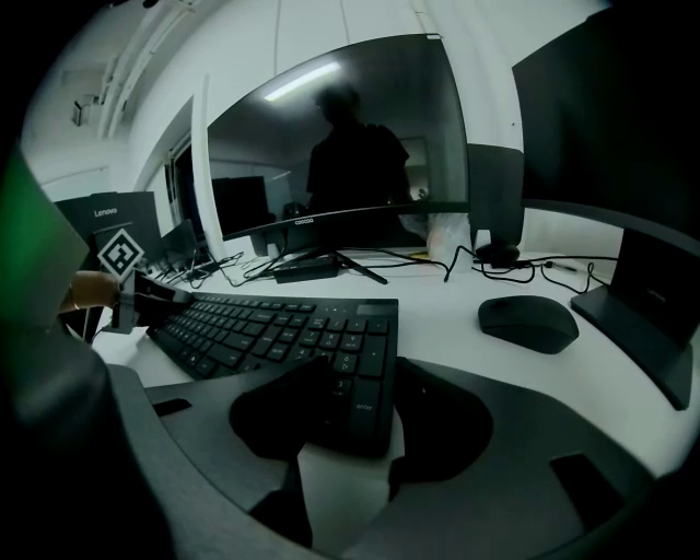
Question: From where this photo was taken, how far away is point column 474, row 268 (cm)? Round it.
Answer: ~28 centimetres

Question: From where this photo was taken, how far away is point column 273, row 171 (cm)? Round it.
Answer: ~29 centimetres

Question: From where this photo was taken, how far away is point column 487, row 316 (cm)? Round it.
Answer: ~14 centimetres

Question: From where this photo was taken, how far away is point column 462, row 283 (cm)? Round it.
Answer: ~23 centimetres

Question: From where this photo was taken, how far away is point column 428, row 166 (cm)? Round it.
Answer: ~23 centimetres

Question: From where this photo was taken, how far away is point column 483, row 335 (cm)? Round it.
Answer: ~14 centimetres

